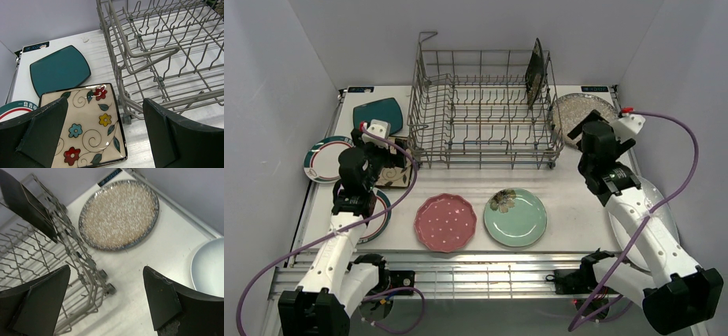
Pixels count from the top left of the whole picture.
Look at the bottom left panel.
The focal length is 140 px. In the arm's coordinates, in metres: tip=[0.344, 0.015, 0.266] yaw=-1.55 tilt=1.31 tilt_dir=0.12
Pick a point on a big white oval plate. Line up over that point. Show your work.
Big white oval plate: at (210, 266)
Where the gripper would land: (143, 294)
Gap right in the picture ≈ 0.163 m
Gap up in the picture ≈ 0.059 m
Picture right, in the arm's axes = (cos(yaw), sin(yaw)) = (cos(-1.55), sin(-1.55)) = (0.021, -1.000)
Picture up, in the arm's axes = (-sin(yaw), cos(yaw)) = (1.000, 0.021)
Move = gap right × picture right + gap up × picture up = 0.163 × (0.021, -1.000) + 0.059 × (1.000, 0.021) = (0.062, -0.162) m
Target = tip + move = (0.344, 0.015) + (0.062, -0.162) = (0.406, -0.147) m
Length of the move = √(0.062² + (-0.162)²) = 0.173 m
Already lined up (within 0.02 m)? 0.173 ≥ 0.02, so no
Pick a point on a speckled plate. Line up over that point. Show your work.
Speckled plate: at (119, 213)
Where the gripper would land: (143, 294)
Gap right in the picture ≈ -0.056 m
Gap up in the picture ≈ 0.263 m
Picture right, in the arm's axes = (cos(yaw), sin(yaw)) = (cos(-1.55), sin(-1.55)) = (0.021, -1.000)
Picture up, in the arm's axes = (-sin(yaw), cos(yaw)) = (1.000, 0.021)
Move = gap right × picture right + gap up × picture up = -0.056 × (0.021, -1.000) + 0.263 × (1.000, 0.021) = (0.262, 0.062) m
Target = tip + move = (0.344, 0.015) + (0.262, 0.062) = (0.606, 0.077) m
Length of the move = √(0.262² + 0.062²) = 0.269 m
Already lined up (within 0.02 m)? 0.269 ≥ 0.02, so no
